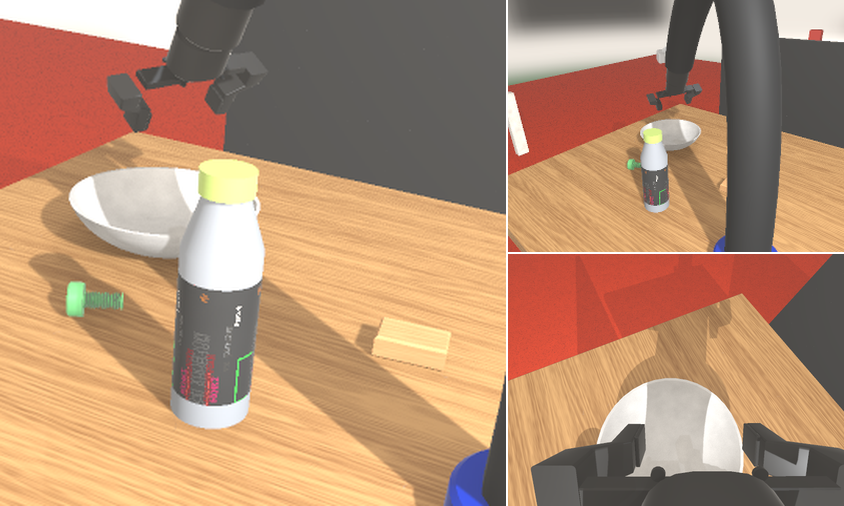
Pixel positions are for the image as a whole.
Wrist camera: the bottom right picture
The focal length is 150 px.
Prompt: What's the distance from the claw tips to the bowl located at (678, 428)?
Options: 1.3 centimeters | 4.9 centimeters | 2.5 centimeters | 9.7 centimeters
Response: 9.7 centimeters

